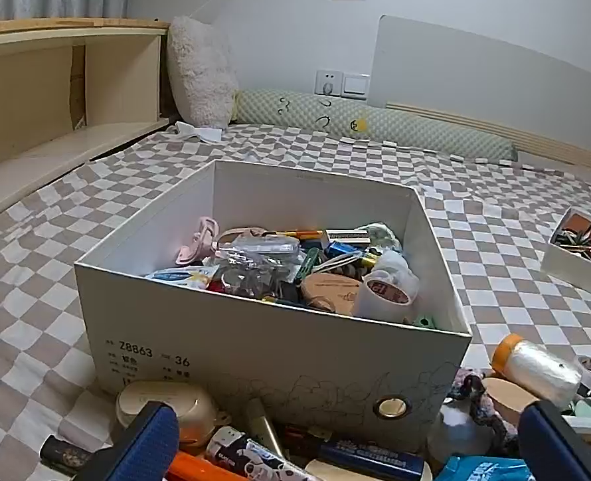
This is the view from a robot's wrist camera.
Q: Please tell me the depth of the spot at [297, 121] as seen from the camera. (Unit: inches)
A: 47 inches
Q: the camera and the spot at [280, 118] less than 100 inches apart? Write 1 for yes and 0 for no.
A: 1
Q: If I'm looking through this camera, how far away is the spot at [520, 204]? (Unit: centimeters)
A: 83 centimeters
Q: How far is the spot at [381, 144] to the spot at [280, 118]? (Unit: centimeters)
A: 31 centimeters
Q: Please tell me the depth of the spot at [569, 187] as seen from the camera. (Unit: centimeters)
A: 100 centimeters
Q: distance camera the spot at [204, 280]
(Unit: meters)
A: 0.33 meters
